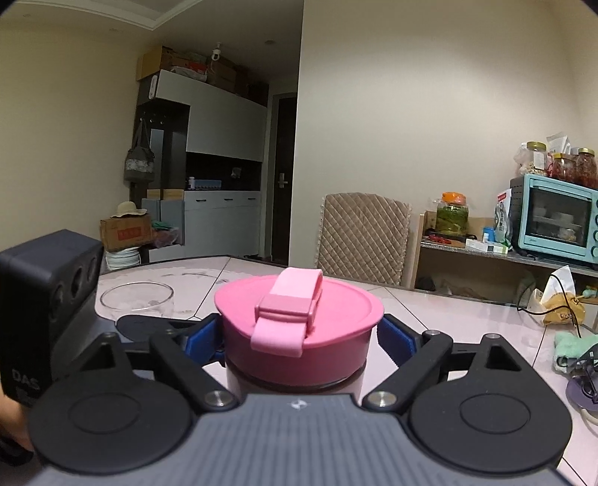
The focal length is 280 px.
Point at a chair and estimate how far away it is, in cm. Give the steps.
Pixel: (363, 236)
Edges: (320, 230), (407, 244)
Span in pixels = √((407 - 320)² + (244 - 230)²) = 88 px
Physical span ≈ 40.0 cm
Distance = focal length · physical span / span in pixels = 280 · 40.0 / 88 = 127.3 cm
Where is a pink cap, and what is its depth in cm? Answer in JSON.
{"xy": [299, 329], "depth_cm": 10.1}
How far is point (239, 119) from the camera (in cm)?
264.5
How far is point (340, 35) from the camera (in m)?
1.214
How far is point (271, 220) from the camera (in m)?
3.314
